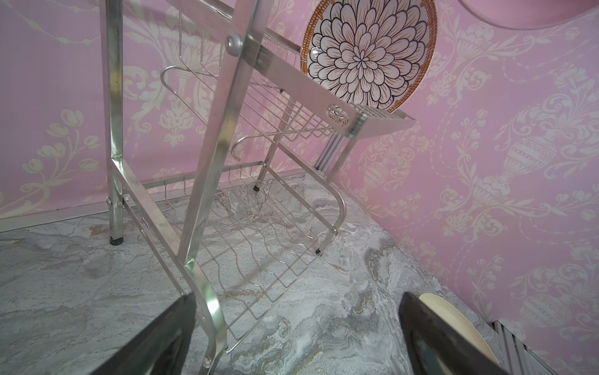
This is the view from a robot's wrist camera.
From the fingertips, the distance to the petal-patterned plate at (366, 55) comes to 366 millimetres.
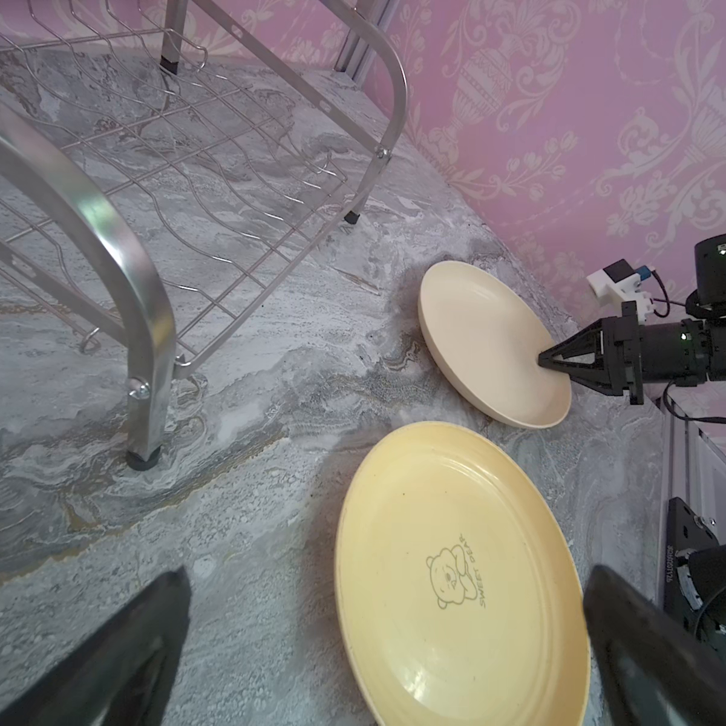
From the fingertips, the distance to the beige plate at (490, 339) comes to 388 millimetres.
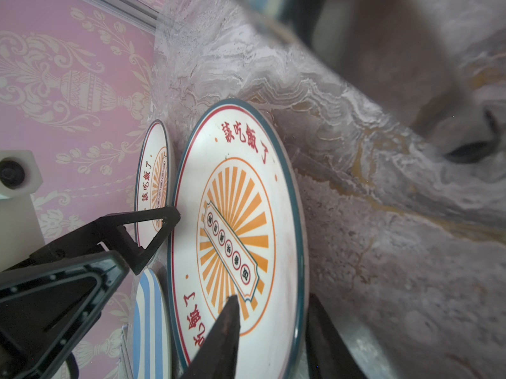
From the fingertips, the distance to the orange sunburst at (238, 229) comes to 72 millimetres.
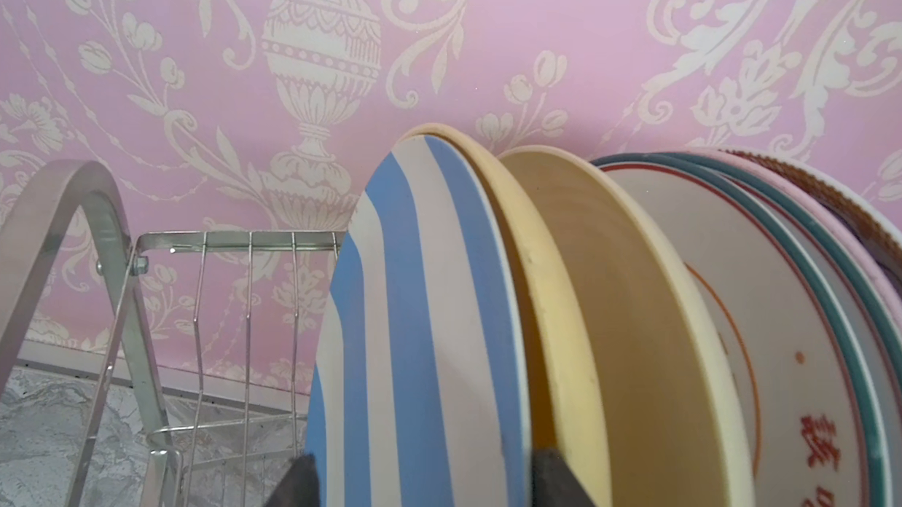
From the fingertips, the distance to the white plate at (796, 438) comes to 127 millimetres.
